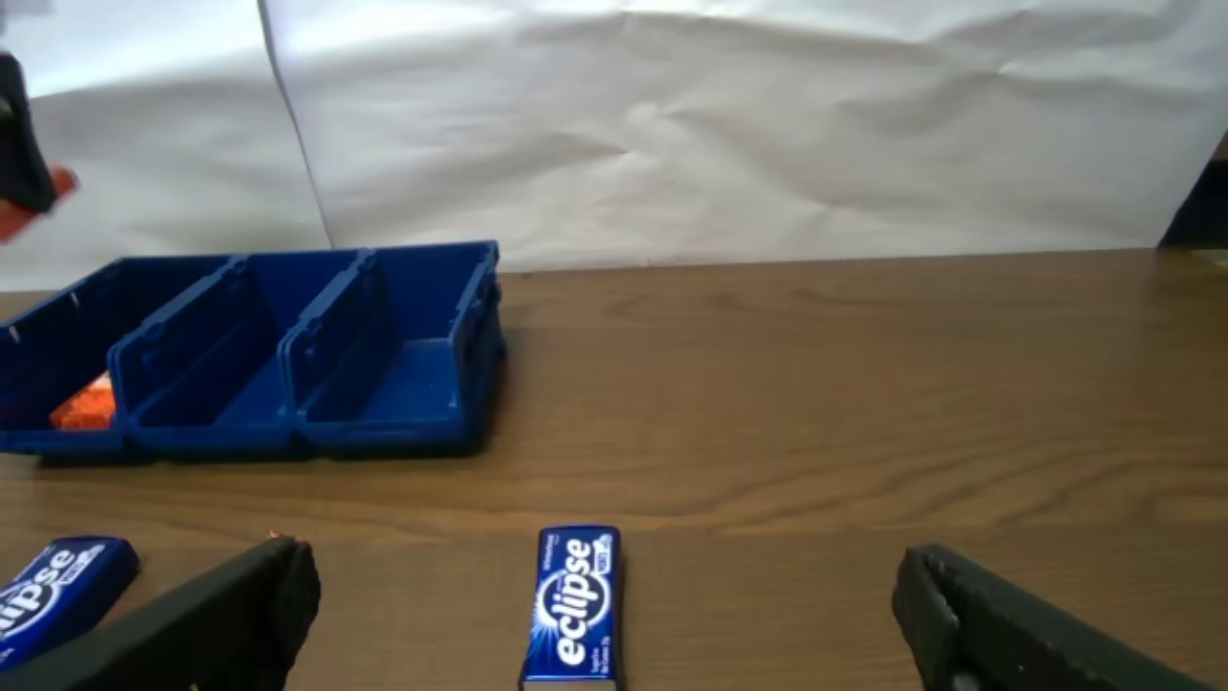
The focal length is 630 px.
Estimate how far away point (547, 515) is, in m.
0.340
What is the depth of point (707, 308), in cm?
53.8
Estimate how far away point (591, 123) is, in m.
0.538
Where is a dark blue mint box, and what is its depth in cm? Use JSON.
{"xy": [572, 661], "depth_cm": 24.2}
